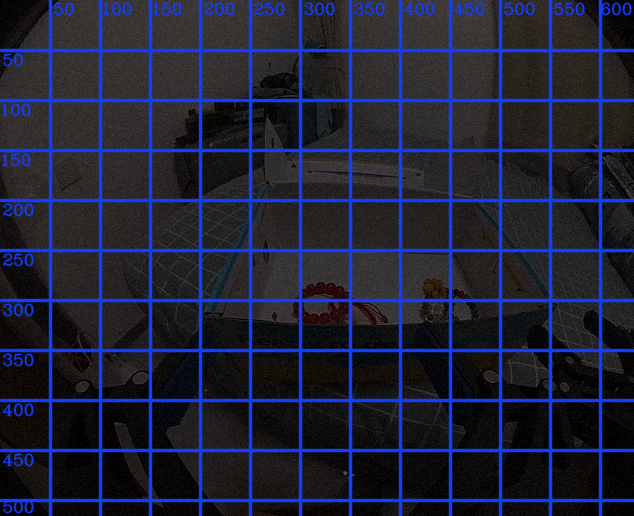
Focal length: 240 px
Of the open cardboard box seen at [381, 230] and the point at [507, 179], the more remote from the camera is the point at [507, 179].
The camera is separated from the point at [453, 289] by 33.7 centimeters.
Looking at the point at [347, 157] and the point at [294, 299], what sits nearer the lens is the point at [294, 299].
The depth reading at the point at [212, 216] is 49.0 centimeters.
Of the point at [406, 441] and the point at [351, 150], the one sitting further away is the point at [351, 150].
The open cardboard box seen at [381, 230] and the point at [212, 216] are 34.9 centimeters apart.
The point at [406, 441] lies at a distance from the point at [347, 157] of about 95.5 centimeters.
